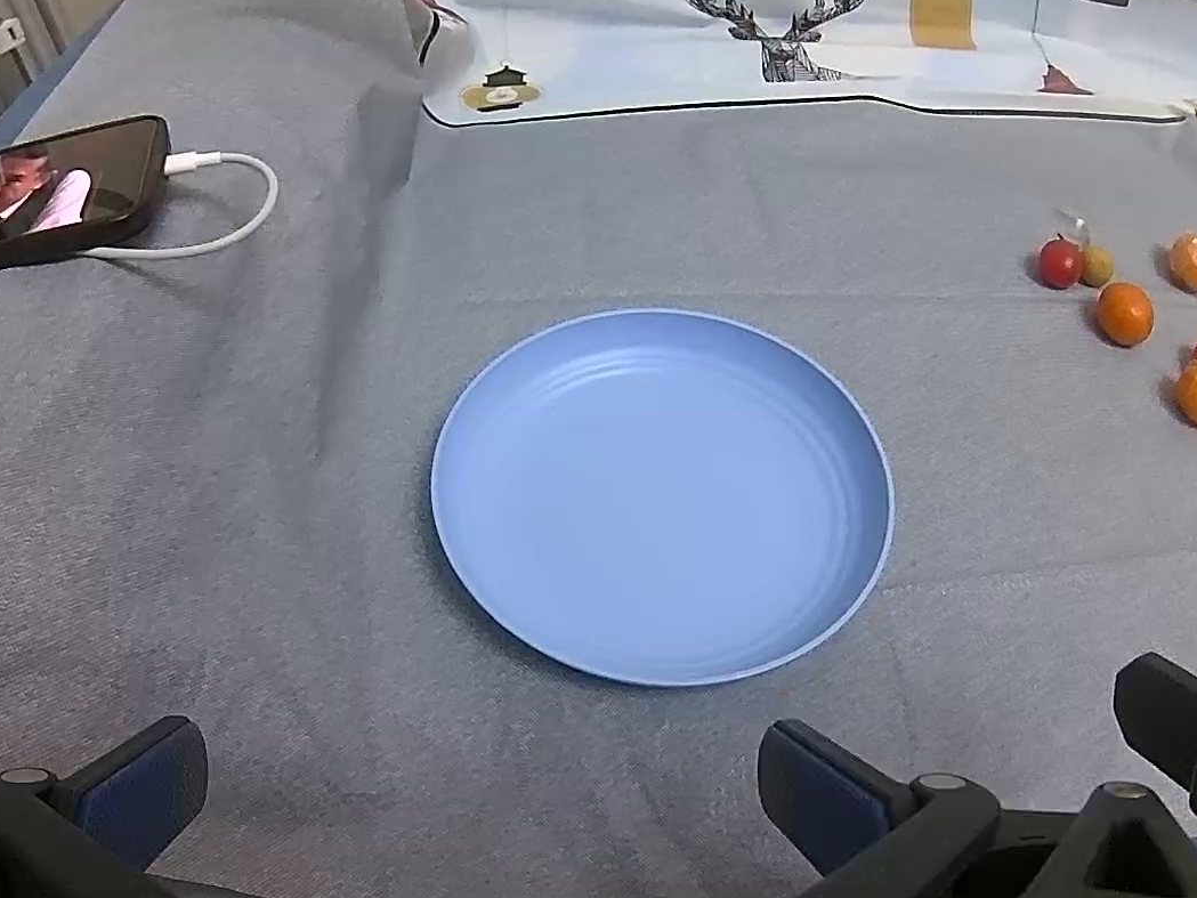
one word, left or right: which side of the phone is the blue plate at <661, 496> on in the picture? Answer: Right
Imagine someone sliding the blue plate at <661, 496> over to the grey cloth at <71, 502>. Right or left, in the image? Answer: Left
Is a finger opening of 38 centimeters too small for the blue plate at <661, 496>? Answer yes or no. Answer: No
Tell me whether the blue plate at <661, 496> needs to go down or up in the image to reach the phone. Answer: Up
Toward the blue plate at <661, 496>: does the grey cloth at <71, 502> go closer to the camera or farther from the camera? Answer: Farther
